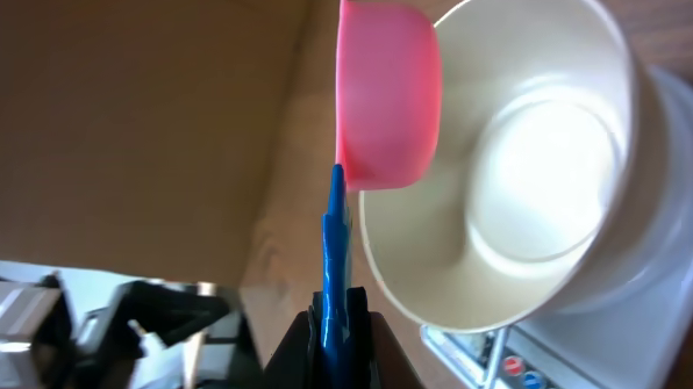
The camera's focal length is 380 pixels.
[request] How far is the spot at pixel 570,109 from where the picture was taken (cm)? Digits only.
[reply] 19.8
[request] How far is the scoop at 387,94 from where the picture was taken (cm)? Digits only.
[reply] 12.0
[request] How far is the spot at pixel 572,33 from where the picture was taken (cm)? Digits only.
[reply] 16.6
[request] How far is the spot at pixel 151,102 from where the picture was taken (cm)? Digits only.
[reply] 80.9
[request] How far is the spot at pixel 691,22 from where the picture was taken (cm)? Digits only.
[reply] 19.2
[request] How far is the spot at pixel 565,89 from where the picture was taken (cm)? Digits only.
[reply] 20.1
